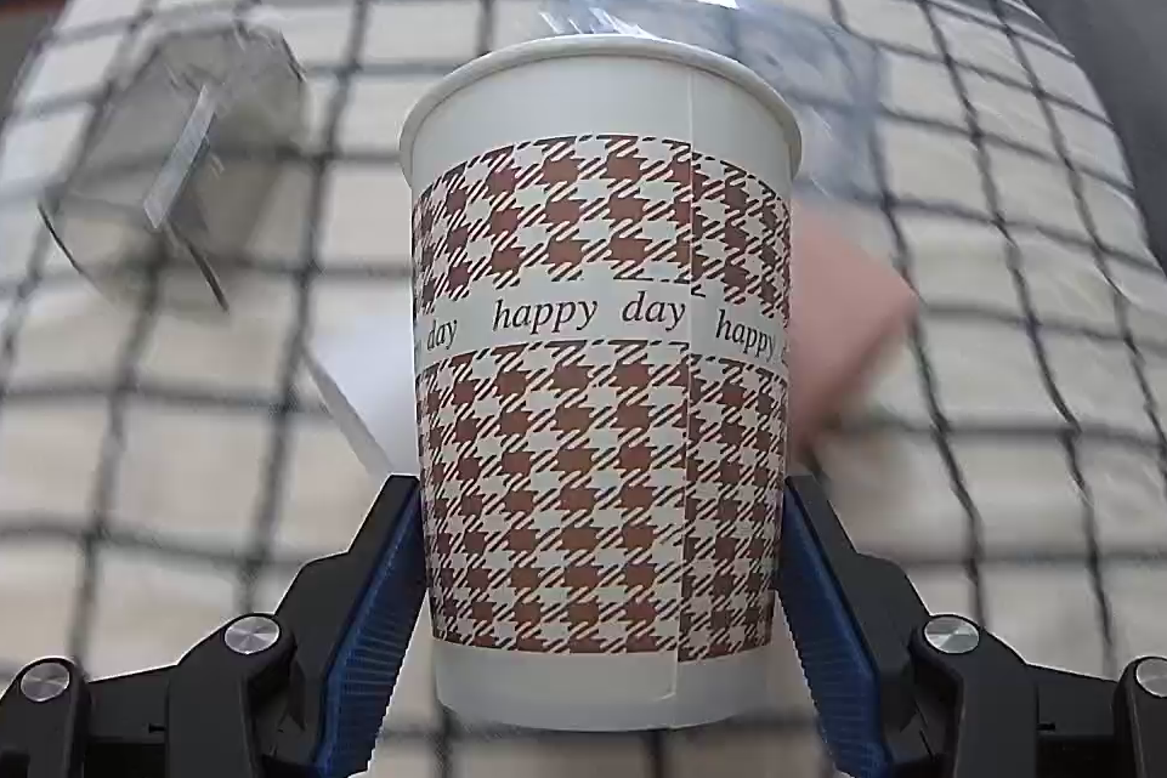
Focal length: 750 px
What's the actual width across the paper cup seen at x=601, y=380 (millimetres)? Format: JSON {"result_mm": 54}
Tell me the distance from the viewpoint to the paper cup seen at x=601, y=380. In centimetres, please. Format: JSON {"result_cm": 9.3}
